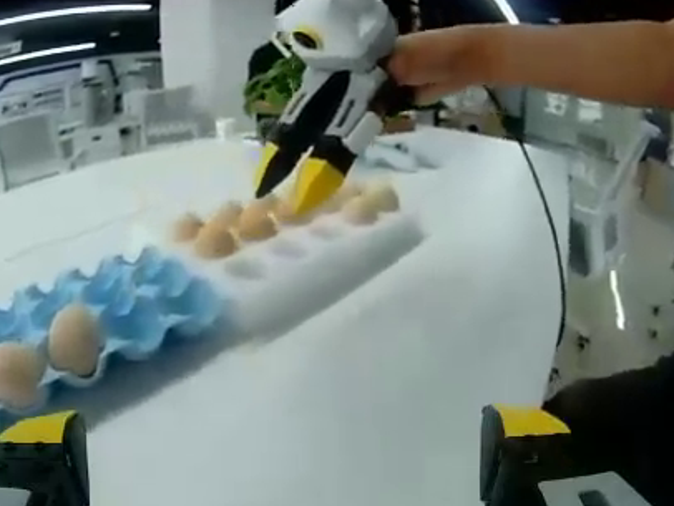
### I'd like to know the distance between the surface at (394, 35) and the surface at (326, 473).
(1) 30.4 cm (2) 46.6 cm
1

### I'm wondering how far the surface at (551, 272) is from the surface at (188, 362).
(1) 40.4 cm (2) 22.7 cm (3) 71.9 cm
1

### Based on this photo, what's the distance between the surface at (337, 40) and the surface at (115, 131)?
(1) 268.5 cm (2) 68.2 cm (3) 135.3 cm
1

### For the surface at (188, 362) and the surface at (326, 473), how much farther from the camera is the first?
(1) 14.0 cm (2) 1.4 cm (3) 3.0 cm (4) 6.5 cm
4

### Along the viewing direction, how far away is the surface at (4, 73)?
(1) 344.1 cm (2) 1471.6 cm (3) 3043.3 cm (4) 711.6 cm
1

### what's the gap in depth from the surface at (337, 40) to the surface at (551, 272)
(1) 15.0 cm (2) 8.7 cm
1

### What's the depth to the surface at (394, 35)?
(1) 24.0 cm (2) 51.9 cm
1

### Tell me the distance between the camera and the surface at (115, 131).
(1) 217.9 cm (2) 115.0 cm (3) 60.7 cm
1

